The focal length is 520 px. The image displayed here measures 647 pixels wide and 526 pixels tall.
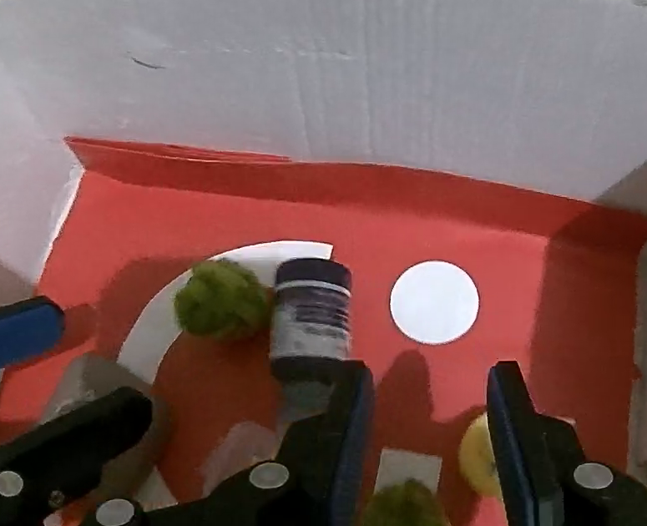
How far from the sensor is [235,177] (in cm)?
22.5

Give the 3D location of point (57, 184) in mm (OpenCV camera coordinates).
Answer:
(-143, -40, 247)

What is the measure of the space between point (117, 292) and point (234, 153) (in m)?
0.080

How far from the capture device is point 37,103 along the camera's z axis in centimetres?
22.8

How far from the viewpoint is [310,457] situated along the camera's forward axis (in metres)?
0.083

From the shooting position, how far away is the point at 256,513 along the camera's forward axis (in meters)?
0.067

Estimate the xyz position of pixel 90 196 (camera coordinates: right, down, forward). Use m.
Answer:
(-0.122, -0.033, 0.249)

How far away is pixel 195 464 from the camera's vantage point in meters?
0.175

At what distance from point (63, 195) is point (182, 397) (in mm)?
134

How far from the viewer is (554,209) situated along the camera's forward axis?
188 mm

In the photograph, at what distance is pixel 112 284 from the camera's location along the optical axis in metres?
0.222

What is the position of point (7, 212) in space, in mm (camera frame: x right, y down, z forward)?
(-158, -24, 221)

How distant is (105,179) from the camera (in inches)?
9.91

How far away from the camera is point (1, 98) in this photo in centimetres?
21.4

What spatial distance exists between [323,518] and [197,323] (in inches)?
4.79
